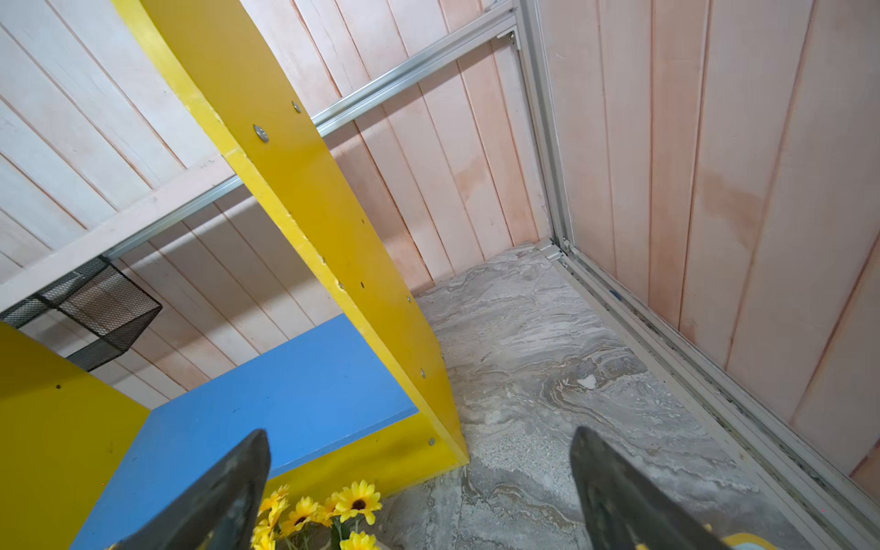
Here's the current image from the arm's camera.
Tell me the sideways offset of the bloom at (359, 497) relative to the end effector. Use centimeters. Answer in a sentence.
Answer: Lining my fingers up with the bloom at (359, 497) takes a sideways move of 5.8 centimeters to the left.
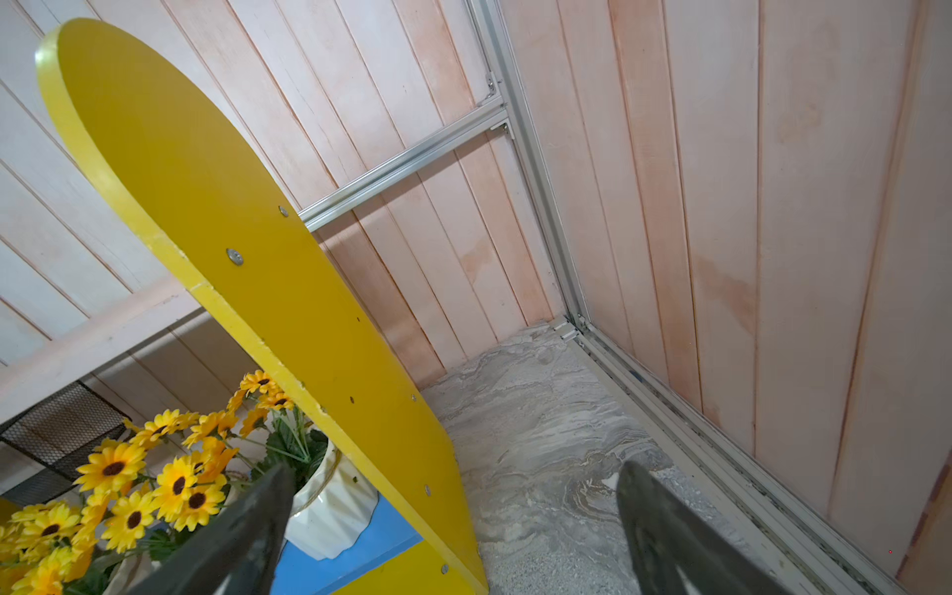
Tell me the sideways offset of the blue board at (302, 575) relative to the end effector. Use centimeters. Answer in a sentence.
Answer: Lining my fingers up with the blue board at (302, 575) takes a sideways move of 15.3 centimeters to the left.
